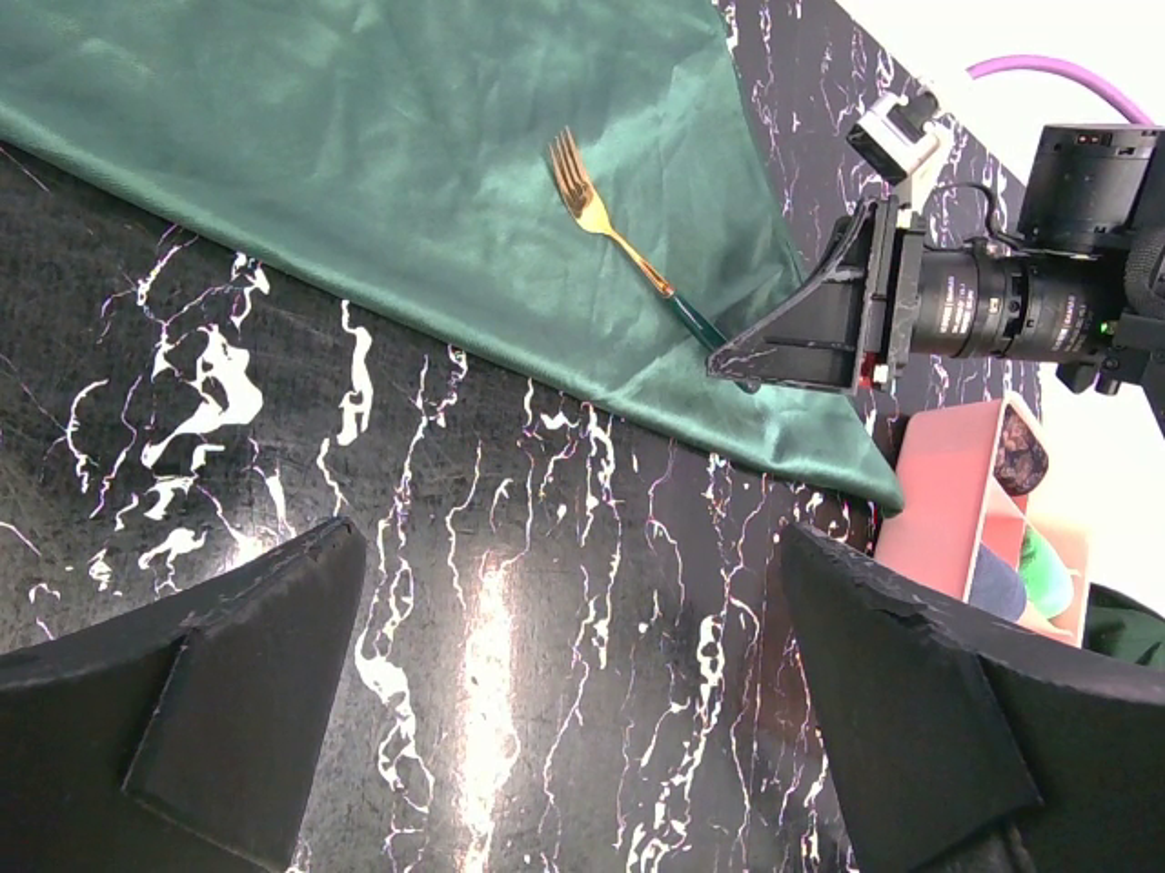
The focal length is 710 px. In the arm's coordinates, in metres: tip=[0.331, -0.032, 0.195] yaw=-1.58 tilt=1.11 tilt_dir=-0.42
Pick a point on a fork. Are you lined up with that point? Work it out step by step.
Fork: at (585, 204)
Where the gripper would land if it went straight down: (297, 522)
Error right in the picture ≈ 0.143 m
Error up in the picture ≈ 0.176 m
Picture right, in the arm's axes = (cos(yaw), sin(yaw)) = (cos(-1.58), sin(-1.58)) = (-0.009, -1.000)
Picture up, in the arm's axes = (-sin(yaw), cos(yaw)) = (1.000, -0.009)
Move = error right × picture right + error up × picture up = 0.143 × (-0.009, -1.000) + 0.176 × (1.000, -0.009) = (0.175, -0.145) m
Goal = tip + move = (0.331, -0.032) + (0.175, -0.145) = (0.506, -0.177) m
Distance to move = √(0.175² + (-0.145)²) = 0.227 m
Lined up (within 0.02 m)? 0.227 ≥ 0.02, so no
